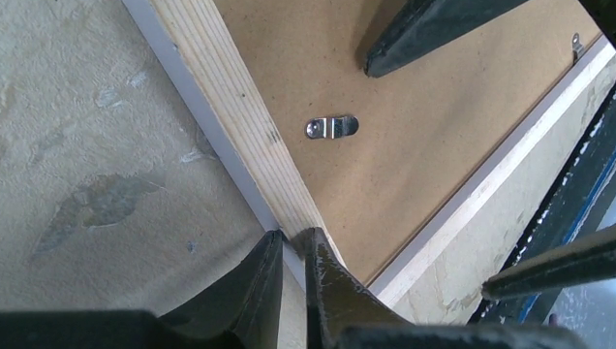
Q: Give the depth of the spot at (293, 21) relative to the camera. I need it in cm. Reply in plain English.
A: From the lens, the spot at (293, 21) is about 13.2 cm away.
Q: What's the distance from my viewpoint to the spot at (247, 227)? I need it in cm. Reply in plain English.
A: In this image, the depth of the spot at (247, 227) is roughly 15.6 cm.
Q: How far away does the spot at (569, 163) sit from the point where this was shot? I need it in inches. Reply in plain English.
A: The spot at (569, 163) is at a depth of 13.1 in.
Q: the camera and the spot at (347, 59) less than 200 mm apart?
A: Yes.
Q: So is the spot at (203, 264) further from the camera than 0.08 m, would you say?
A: Yes.
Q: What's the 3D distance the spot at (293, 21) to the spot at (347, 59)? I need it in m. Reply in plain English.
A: The spot at (347, 59) lies at a distance from the spot at (293, 21) of about 0.026 m.
